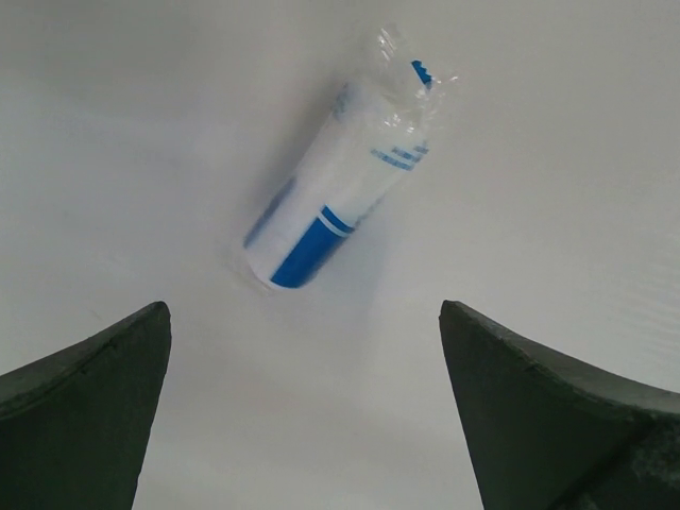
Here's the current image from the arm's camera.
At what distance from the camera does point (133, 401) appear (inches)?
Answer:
4.5 inches
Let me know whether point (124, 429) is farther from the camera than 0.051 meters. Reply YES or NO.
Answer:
YES
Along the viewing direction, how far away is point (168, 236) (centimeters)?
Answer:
22.7 centimeters
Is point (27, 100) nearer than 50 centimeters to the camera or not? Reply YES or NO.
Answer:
YES
